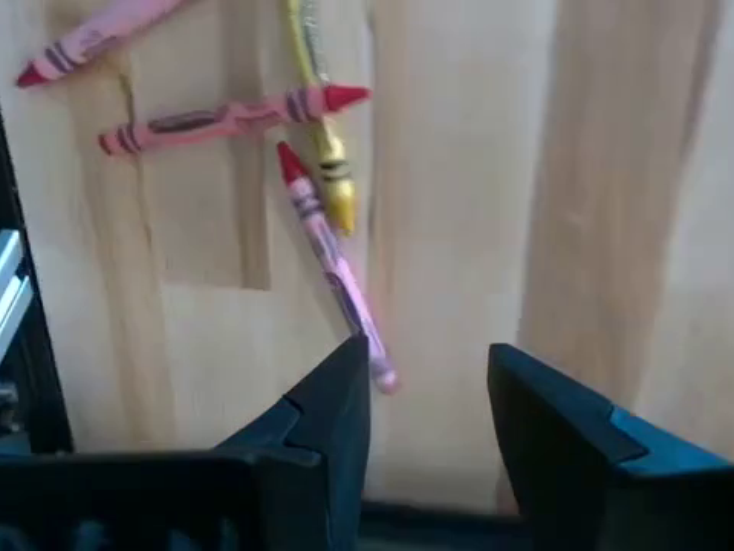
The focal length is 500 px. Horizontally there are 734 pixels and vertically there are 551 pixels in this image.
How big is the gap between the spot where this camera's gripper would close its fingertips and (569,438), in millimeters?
42

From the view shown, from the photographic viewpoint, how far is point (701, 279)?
0.498 feet

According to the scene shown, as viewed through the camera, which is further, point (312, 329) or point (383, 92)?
point (312, 329)

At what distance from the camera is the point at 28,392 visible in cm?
21.4

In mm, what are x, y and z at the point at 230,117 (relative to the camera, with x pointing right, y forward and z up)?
(-44, 163, 51)

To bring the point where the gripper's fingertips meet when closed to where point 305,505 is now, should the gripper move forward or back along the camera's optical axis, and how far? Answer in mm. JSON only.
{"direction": "back", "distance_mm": 58}

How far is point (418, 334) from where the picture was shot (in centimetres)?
17.6

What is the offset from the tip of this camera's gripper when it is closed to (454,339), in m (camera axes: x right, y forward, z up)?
(0.014, 0.066, -0.004)

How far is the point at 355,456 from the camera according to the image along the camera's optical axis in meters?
0.081

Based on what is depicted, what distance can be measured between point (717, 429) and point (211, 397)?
0.189 meters

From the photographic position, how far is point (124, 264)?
0.618 ft

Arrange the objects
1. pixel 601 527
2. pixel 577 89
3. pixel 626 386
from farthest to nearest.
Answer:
pixel 626 386
pixel 577 89
pixel 601 527

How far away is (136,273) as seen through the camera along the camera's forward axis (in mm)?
189

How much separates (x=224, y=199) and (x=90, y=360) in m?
0.093

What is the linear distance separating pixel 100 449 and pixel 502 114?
0.699ft

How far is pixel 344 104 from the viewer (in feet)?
0.509

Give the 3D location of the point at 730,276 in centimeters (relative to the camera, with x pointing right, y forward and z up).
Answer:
(11.5, 15.0, 0.0)

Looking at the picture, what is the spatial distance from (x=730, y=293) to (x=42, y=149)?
9.33 inches

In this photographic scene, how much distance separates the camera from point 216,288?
0.185 meters

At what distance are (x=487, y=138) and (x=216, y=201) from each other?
0.305 ft

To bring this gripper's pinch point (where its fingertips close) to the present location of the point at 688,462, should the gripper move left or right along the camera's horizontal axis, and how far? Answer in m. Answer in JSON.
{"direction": "right", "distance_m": 0.022}

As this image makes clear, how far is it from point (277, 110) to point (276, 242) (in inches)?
1.72

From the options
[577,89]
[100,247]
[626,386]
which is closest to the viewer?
[577,89]

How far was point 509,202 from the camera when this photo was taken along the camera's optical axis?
155 millimetres

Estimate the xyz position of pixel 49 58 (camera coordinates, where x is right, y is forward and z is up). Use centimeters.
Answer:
(-10.4, 16.7, 7.1)

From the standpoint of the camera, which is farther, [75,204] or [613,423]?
[75,204]

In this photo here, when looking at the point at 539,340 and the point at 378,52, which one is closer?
the point at 378,52
